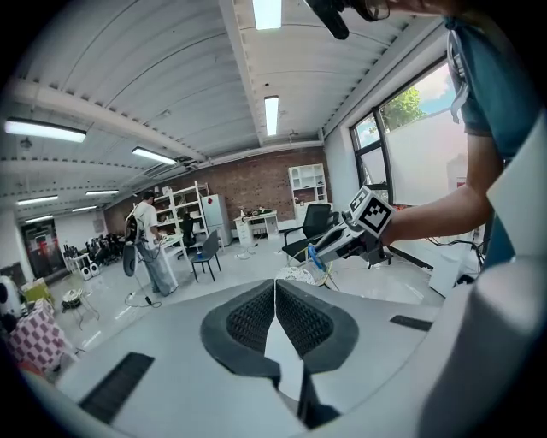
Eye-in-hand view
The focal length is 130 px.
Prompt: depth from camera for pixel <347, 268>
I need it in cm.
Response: Approximately 238.7 centimetres

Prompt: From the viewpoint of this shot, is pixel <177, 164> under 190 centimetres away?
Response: No

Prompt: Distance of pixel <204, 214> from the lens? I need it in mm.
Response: Approximately 4605 millimetres

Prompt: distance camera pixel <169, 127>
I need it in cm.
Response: Approximately 239.9 centimetres

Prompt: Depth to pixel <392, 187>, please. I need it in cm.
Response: Approximately 261.0 centimetres

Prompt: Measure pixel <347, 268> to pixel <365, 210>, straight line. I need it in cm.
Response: Approximately 272.5 centimetres

